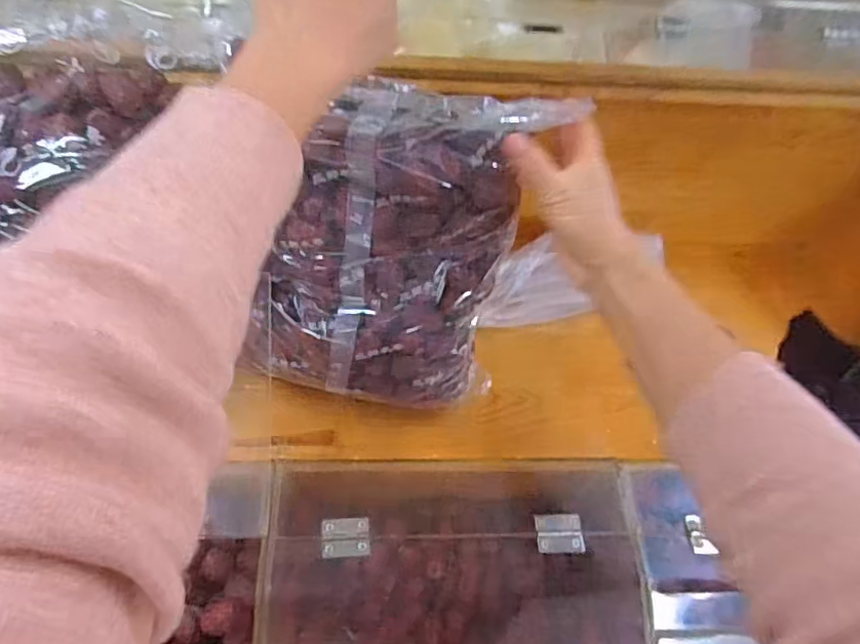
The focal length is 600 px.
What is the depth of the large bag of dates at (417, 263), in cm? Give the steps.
Edge pixels: (462, 94), (334, 393)
Real span ≈ 26.0 cm
Span in pixels = √((462 − 334)² + (393 − 94)²) = 325 px
Depth = focal length × real span ÷ span in pixels = 600 × 26.0 ÷ 325 = 48.0 cm
